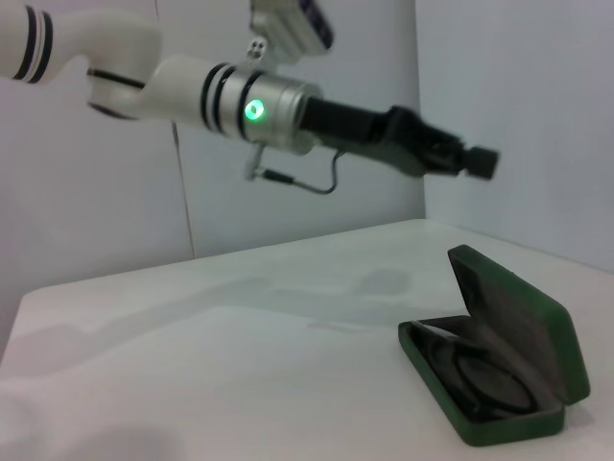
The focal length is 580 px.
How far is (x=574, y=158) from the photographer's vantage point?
60.6cm

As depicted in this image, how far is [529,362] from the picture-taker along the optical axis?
1.260 feet

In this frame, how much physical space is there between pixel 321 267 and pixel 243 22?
31.5cm

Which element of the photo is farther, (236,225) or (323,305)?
(236,225)

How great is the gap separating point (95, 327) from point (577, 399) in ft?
1.352

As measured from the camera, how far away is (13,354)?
1.644 feet

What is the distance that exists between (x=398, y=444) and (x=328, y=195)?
1.692 feet

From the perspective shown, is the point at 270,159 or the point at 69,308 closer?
the point at 69,308

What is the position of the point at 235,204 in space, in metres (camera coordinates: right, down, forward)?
(-0.103, -0.037, 0.766)

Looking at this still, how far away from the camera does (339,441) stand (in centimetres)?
35.6

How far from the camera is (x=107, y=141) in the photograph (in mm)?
676

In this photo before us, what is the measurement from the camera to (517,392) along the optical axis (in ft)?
1.207

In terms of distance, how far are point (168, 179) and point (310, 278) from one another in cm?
22.2

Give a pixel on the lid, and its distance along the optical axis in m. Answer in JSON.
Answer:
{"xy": [523, 322], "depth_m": 0.376}

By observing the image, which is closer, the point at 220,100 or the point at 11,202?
the point at 220,100

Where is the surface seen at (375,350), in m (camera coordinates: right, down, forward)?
(0.050, 0.095, 0.469)

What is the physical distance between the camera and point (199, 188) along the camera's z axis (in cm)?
73.7

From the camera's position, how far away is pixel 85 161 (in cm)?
67.1
